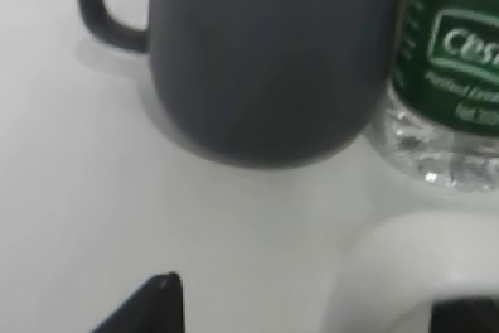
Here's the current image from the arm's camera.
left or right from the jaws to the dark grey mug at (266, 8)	left
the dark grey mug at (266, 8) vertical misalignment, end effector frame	up by 1.8 in
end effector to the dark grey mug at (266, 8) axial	3.3 in
